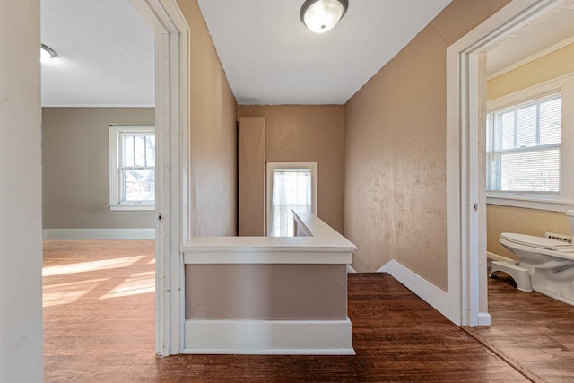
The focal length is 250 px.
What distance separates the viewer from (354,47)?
2373 millimetres

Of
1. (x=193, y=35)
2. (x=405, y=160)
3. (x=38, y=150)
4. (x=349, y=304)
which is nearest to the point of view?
(x=38, y=150)

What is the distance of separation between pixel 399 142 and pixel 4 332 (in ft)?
8.86

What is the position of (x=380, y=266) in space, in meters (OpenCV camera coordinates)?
(1.08, 0.87, 2.88)

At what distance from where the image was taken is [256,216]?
402 cm

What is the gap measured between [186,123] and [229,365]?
138cm

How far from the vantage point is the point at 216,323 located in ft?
4.79

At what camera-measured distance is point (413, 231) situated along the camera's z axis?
2256 millimetres

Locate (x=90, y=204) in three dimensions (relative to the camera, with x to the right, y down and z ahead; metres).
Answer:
(-3.59, 0.23, 4.56)

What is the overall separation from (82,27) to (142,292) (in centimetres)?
242

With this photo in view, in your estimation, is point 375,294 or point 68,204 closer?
point 375,294

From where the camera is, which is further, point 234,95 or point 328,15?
point 234,95

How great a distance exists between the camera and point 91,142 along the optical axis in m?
4.52

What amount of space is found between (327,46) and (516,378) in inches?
105

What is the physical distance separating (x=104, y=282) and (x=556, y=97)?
16.4ft

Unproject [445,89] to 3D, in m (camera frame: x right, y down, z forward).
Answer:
(1.17, -0.75, 1.84)

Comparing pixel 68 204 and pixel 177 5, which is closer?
pixel 177 5

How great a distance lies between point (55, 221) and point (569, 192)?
7258mm

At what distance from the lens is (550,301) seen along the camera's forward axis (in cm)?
212

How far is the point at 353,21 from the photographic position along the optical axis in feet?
6.49

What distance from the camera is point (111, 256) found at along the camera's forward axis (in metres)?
3.46

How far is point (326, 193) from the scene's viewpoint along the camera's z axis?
14.0ft

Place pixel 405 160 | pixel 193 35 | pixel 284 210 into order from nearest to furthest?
1. pixel 193 35
2. pixel 405 160
3. pixel 284 210
